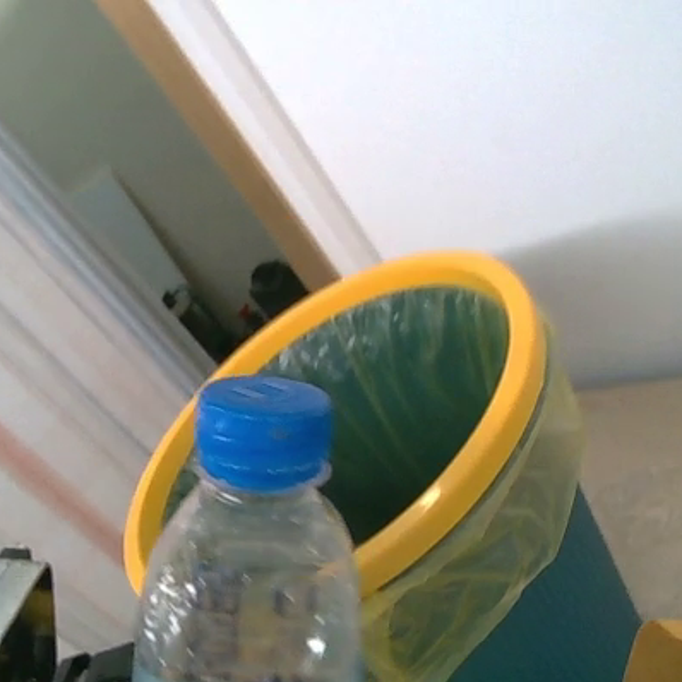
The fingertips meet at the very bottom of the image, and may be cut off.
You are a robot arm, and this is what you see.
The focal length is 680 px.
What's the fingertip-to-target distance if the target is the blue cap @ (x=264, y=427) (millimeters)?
64 mm
